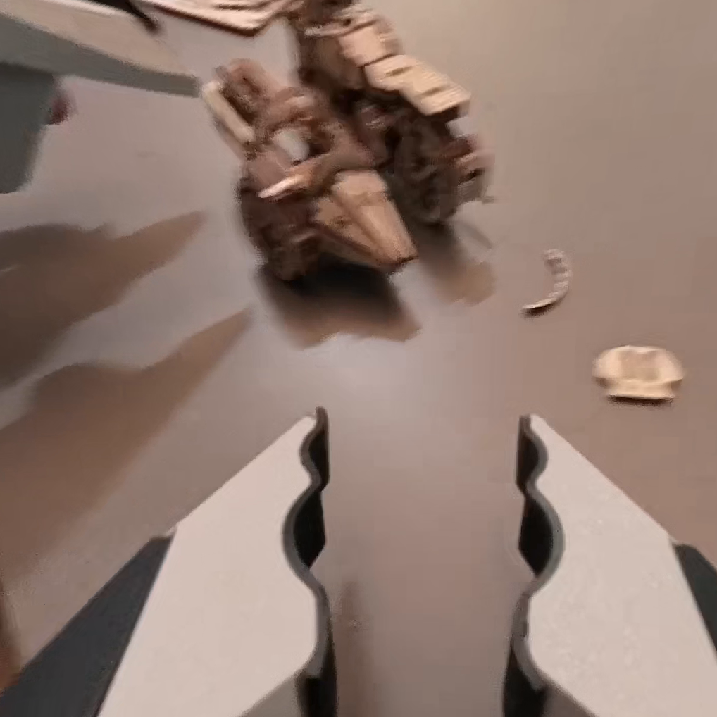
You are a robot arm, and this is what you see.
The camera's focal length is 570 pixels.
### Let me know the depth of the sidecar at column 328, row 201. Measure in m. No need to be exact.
0.22

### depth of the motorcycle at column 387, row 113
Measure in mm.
240

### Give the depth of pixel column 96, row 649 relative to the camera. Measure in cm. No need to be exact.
7

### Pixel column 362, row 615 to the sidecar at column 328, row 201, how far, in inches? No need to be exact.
6

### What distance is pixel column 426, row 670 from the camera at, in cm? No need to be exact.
15

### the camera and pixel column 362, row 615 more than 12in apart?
No.

